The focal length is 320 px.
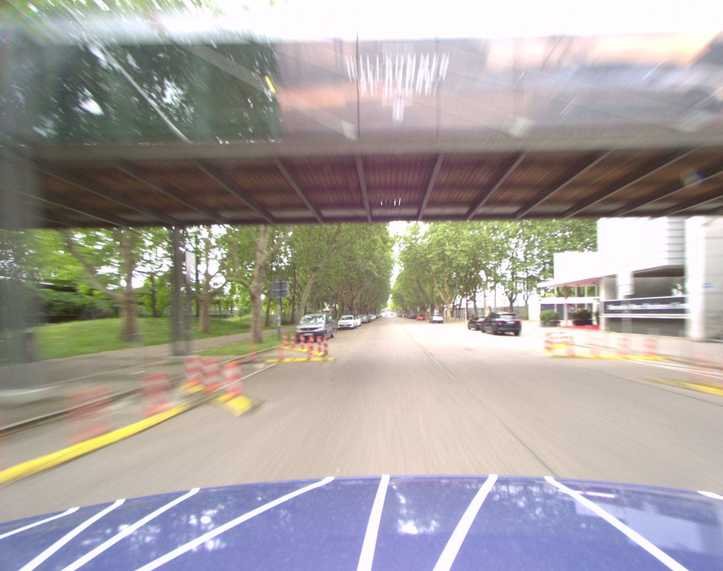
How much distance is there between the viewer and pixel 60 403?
7.09 m

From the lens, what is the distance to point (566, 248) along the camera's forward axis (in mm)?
48846

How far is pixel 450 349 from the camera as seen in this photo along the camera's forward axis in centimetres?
1379

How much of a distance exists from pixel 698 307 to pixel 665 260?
417 cm

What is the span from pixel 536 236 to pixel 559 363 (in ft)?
183

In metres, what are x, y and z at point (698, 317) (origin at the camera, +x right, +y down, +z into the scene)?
(16.63, 1.57, 14.26)

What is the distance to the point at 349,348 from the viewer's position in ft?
51.1

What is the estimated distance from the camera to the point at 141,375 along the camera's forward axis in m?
10.0

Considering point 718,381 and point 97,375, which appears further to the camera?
point 97,375

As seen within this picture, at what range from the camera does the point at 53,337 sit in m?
19.8

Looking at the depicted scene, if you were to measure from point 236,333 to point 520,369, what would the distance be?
80.2 feet

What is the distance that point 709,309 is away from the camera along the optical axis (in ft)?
46.1

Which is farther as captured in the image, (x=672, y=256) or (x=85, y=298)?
(x=85, y=298)

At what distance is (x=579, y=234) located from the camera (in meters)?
53.5

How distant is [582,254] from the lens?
145ft

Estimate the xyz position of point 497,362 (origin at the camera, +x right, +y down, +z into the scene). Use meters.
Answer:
(4.53, 2.55, 10.00)

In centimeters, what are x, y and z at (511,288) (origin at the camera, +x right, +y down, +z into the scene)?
(2542, 51, 5156)

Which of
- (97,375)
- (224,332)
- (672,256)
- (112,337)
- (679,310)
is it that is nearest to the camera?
(97,375)

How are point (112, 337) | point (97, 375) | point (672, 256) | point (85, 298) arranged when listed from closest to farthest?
point (97, 375), point (672, 256), point (112, 337), point (85, 298)

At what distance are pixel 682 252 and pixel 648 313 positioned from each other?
12.7ft

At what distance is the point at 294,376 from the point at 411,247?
173 feet

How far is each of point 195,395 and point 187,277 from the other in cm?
609
